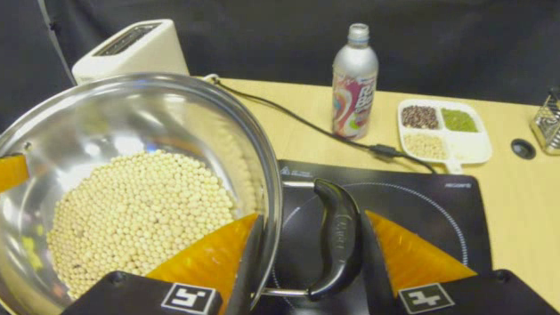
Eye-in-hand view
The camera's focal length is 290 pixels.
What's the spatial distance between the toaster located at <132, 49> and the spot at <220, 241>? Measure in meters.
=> approx. 0.448 meters
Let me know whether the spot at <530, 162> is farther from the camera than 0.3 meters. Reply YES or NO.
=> YES
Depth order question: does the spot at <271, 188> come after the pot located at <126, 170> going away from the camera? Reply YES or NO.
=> NO
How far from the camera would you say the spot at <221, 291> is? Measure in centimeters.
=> approx. 8.6 centimeters
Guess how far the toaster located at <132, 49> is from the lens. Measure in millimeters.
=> approx. 420 millimeters
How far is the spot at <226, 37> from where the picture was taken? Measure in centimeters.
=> approx. 64.6 centimeters
